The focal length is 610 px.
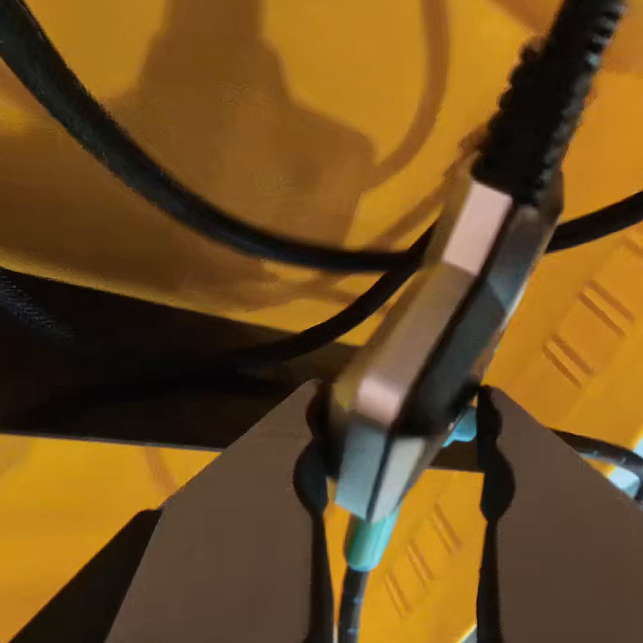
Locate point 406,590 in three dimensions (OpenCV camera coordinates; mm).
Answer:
(40, 125, 258)

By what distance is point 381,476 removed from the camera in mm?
112

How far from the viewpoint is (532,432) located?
108 mm

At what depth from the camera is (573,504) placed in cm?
8.7

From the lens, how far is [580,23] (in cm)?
10.0

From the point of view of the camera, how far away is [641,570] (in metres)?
0.073

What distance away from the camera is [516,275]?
0.357ft

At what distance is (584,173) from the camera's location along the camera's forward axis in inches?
8.68

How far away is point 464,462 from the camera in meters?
0.188

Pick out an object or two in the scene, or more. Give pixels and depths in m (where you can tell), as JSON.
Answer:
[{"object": "black braided cable", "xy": [560, 92]}, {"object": "teal collar", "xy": [368, 546], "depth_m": 0.130}]

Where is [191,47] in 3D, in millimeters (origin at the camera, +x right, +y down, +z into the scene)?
(-33, -71, 193)
